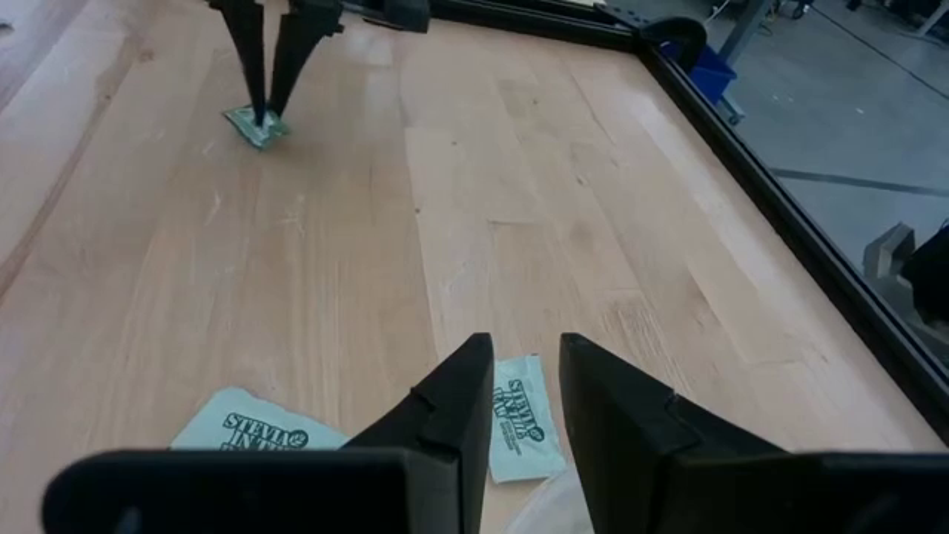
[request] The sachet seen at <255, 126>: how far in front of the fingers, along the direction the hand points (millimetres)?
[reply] Approximately 225 millimetres.
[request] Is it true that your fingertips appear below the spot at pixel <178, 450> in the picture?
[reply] No.
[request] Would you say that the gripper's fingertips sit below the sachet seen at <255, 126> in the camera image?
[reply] Yes.
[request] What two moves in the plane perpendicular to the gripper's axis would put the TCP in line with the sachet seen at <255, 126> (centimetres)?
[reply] 15.6 centimetres to the left; 3.4 centimetres up.
